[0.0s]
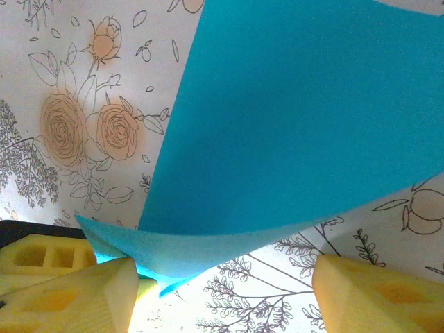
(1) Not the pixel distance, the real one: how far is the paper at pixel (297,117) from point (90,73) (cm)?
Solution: 9.9cm
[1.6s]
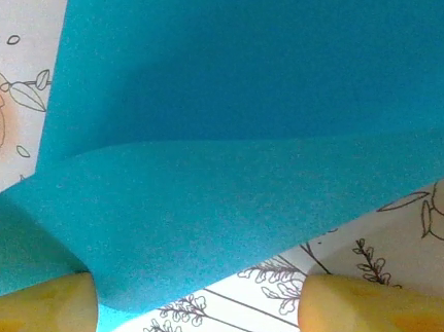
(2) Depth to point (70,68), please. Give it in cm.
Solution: 8.7cm
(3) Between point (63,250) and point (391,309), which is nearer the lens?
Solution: point (391,309)
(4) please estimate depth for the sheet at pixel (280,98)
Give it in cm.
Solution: 7.4cm
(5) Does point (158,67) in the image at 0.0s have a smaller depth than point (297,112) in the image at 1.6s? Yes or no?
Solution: no
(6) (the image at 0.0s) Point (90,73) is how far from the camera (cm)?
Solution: 12.6cm
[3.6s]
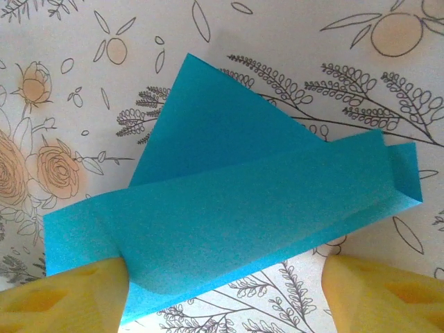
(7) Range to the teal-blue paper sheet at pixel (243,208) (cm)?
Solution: 8.3cm
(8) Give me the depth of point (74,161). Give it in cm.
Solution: 12.1cm
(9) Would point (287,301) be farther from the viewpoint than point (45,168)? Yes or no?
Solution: no
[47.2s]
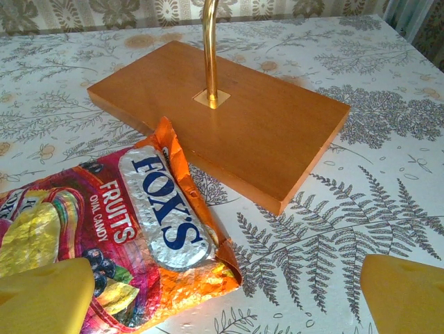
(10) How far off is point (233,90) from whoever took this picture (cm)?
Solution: 24.9cm
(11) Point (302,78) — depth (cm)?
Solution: 29.1cm
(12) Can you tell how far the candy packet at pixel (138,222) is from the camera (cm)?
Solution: 14.9cm
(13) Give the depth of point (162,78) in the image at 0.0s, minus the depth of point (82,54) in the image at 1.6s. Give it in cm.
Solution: 2.3cm
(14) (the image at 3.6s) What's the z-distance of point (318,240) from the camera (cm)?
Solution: 8.6cm
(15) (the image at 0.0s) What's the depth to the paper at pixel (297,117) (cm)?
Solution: 8.5cm
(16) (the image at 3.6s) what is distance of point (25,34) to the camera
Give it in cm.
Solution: 11.2cm
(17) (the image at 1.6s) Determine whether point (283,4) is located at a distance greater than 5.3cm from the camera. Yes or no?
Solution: yes
